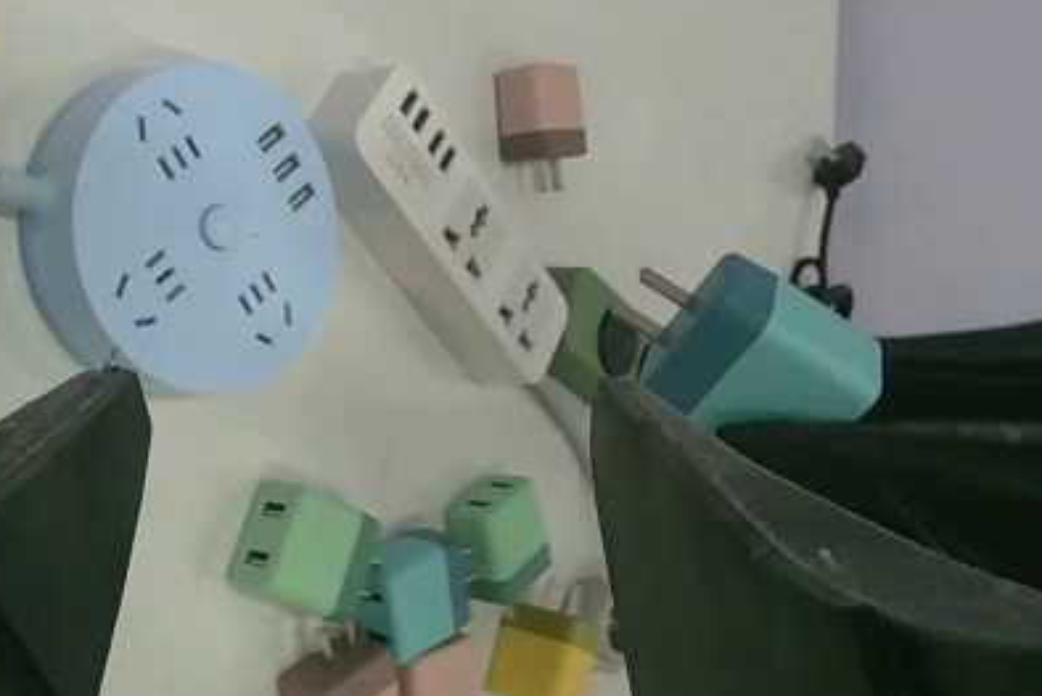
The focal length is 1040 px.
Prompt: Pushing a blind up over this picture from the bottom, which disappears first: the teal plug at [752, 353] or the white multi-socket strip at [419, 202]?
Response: the teal plug

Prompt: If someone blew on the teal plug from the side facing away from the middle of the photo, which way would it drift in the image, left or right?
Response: left

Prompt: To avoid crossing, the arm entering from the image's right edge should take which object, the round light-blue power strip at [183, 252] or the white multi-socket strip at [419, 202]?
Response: the white multi-socket strip

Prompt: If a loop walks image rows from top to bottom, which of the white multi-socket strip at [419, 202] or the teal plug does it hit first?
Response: the white multi-socket strip

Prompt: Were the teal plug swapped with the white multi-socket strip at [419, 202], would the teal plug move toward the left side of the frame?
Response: yes

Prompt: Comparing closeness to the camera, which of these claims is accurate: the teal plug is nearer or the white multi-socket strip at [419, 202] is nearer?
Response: the teal plug is nearer

